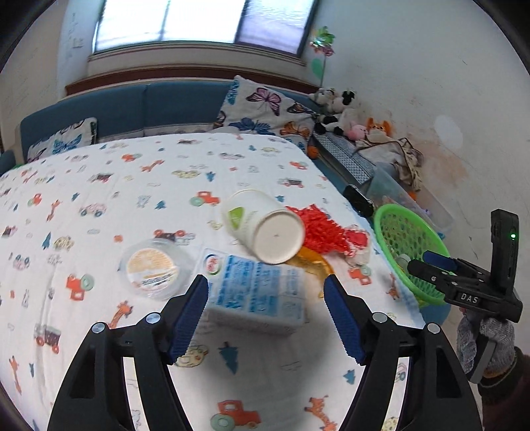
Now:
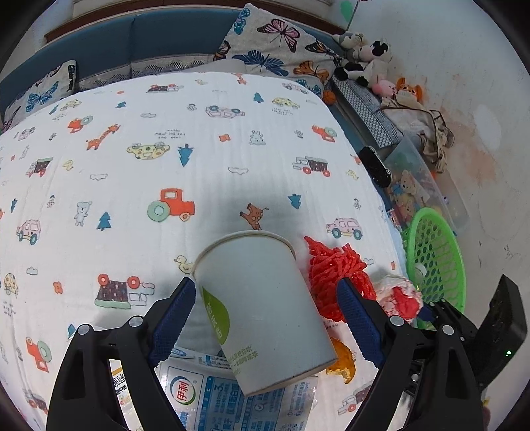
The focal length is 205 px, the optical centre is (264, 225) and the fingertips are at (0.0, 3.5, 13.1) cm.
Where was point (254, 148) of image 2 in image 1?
[252, 173]
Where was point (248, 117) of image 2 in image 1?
[246, 158]
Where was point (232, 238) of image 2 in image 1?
[245, 190]
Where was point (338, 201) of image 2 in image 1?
[309, 199]
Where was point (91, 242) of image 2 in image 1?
[151, 214]
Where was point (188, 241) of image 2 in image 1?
[216, 214]
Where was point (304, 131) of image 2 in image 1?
[284, 164]
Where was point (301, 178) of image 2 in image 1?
[283, 188]
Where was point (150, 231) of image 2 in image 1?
[191, 210]
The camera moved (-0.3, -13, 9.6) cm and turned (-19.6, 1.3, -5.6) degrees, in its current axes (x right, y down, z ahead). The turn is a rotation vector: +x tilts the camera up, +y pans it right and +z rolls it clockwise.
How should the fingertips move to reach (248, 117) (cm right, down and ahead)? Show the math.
Match in image 1: (246, 158)
Lens distortion: too large to triangulate
Estimated depth: about 25.0 cm
Right of the camera: about -2.2 cm
Down from the camera: about -14.7 cm
Offset = (right, down, depth) - fingertips = (-2.2, -14.7, 25.0) - (0.0, 3.5, 13.1) = (-2.2, -18.2, 11.9) cm
Between the fingers? no
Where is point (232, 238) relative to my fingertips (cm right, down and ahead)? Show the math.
Match in image 1: (245, 190)
Lens distortion: small
With the camera's turn undone = (245, 190) rotated by (19.6, -1.3, 5.6) degrees = (245, 108)
Parallax in y = 108 - 238 = -130 px
Pixels from centre = 108 - 225 = -117 px
Depth = (focal length * move down - pixels from centre * move ahead) / parallax = (205 * (-13) - (-117) * 9.6) / (-130) = (-2665 - (-1123.2)) / (-130) = -1541.8 / (-130) = 11.9 cm
Right of the camera = (x - centre x) * depth / focal length = (232 - 264) * 11.9 / 205 = -1.9 cm
Down from the camera = (y - centre y) * depth / focal length = (238 - 225) * 11.9 / 205 = 0.8 cm
Offset = (right, down, depth) - fingertips = (-1.9, 0.8, 11.9) - (0.0, 3.5, 13.1) = (-1.9, -2.7, -1.2) cm
Between the fingers? no
